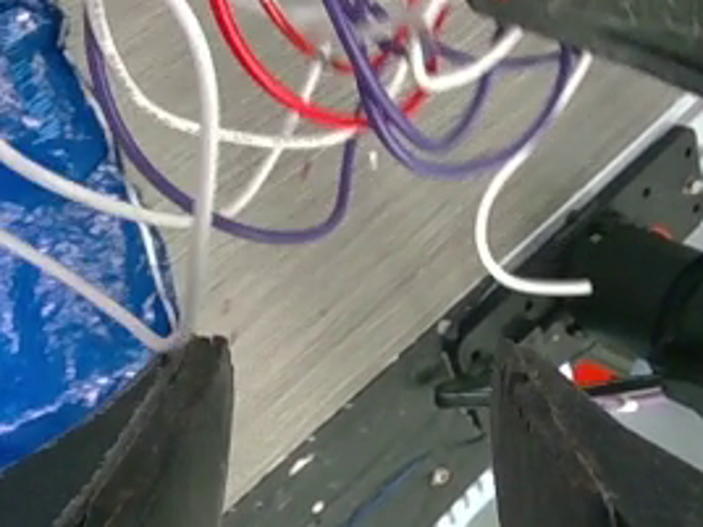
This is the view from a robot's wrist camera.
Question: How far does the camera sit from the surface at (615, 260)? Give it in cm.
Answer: Around 50.5cm.

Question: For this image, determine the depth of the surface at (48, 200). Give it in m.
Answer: It's about 0.298m away.

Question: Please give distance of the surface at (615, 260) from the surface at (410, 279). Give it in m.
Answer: Somewhere around 0.112m.

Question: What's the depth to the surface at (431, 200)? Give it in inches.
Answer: It's about 18.0in away.

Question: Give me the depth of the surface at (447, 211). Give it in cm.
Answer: 46.5cm from the camera.

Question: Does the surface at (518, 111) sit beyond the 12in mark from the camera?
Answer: yes

